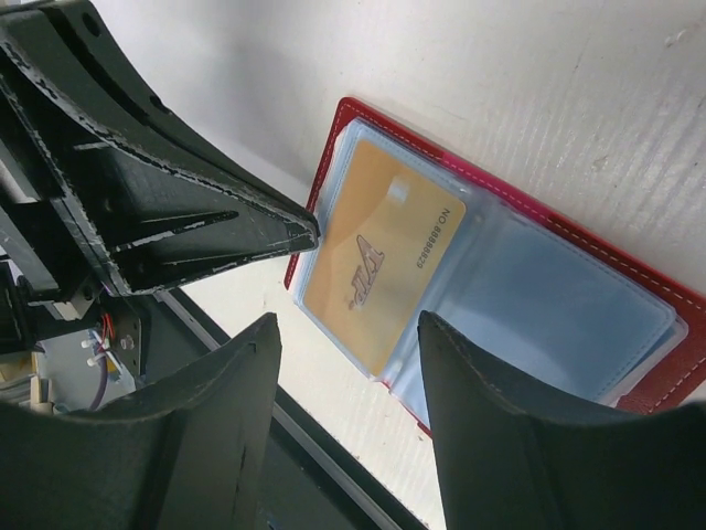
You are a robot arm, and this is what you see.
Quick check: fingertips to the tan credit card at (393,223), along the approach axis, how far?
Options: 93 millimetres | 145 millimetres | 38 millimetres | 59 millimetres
38 millimetres
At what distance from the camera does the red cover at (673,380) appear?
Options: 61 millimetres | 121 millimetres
121 millimetres
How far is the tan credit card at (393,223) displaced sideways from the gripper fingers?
right: 16 millimetres
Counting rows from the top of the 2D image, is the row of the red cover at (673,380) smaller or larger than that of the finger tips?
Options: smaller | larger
larger
